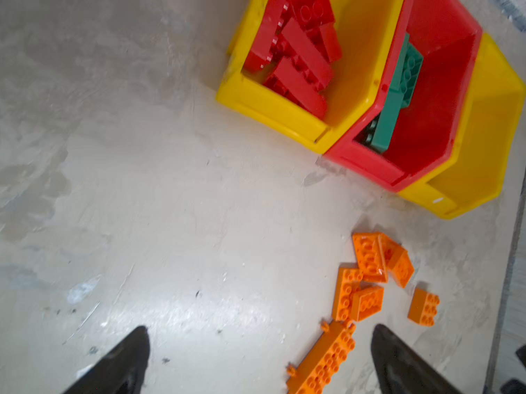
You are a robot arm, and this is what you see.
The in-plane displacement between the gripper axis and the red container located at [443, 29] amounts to 20.8 cm right and 13.1 cm up.
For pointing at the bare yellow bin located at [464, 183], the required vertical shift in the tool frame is down.
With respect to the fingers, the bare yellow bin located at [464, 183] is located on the right.
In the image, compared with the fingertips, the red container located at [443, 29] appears higher.
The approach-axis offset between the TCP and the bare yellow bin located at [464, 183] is 23.8 cm.
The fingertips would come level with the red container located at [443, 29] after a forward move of 24.7 cm.
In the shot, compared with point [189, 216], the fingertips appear lower.
